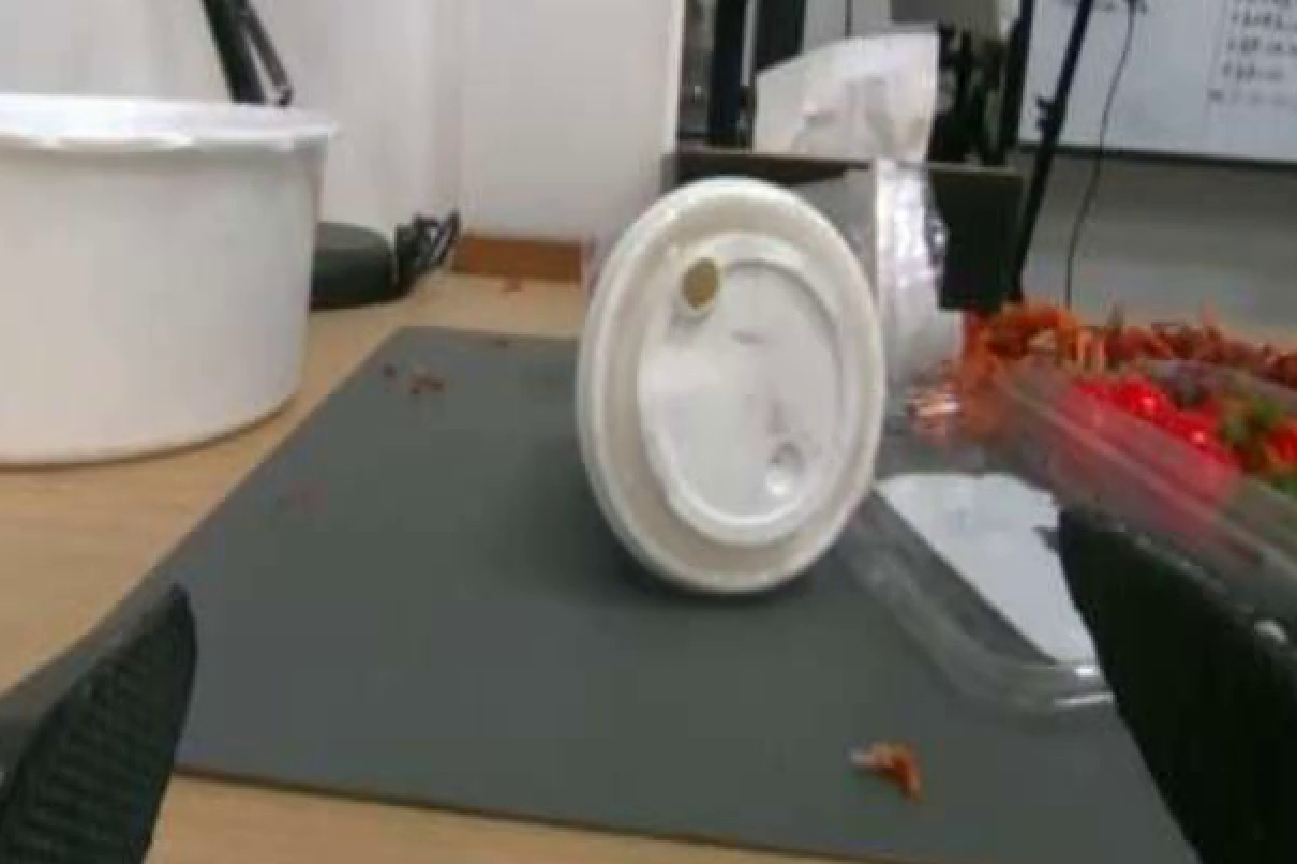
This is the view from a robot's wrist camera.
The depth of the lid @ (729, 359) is 28.9 cm.
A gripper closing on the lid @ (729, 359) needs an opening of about 8.7 cm.
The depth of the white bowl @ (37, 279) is 35.0 cm.
